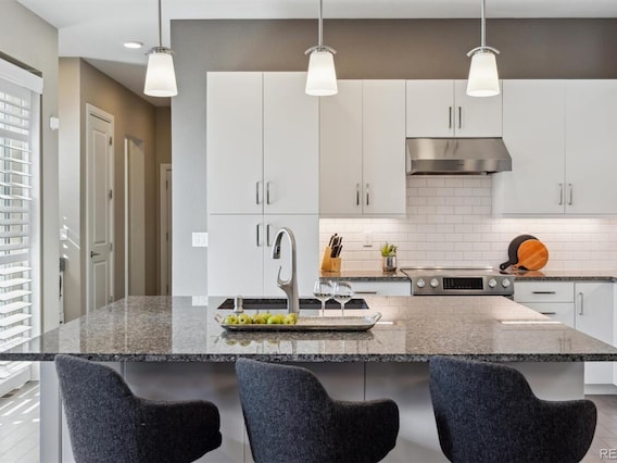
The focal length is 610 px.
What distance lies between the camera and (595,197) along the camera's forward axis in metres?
4.52

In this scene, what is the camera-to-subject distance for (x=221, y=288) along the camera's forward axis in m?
4.42

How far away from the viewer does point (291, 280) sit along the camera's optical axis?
257 centimetres

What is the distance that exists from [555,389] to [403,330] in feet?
1.91

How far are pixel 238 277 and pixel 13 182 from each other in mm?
1850

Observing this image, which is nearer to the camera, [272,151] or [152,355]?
[152,355]

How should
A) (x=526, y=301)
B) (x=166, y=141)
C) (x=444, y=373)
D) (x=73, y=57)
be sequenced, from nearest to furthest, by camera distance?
(x=444, y=373)
(x=526, y=301)
(x=73, y=57)
(x=166, y=141)

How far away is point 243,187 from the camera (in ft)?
14.4

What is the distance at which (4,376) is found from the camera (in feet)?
14.6

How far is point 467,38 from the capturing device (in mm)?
4877

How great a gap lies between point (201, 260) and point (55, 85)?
1.91 meters

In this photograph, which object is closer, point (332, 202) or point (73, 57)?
point (332, 202)

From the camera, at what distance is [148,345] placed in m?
2.09

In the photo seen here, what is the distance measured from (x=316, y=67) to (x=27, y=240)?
3091mm

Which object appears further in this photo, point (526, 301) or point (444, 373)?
point (526, 301)

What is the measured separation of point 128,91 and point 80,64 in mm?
1443

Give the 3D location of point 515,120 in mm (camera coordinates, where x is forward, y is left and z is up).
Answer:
(4500, -1547, 832)

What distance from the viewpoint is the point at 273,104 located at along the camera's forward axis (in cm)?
439

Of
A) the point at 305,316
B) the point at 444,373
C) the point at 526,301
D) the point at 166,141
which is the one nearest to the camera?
the point at 444,373

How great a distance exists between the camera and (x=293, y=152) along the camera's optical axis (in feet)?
14.4

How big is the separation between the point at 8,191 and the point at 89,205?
6.42 ft

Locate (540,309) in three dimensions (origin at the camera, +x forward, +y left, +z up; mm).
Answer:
(4298, -1658, -555)

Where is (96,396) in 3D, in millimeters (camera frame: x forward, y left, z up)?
(1833, 636, -493)
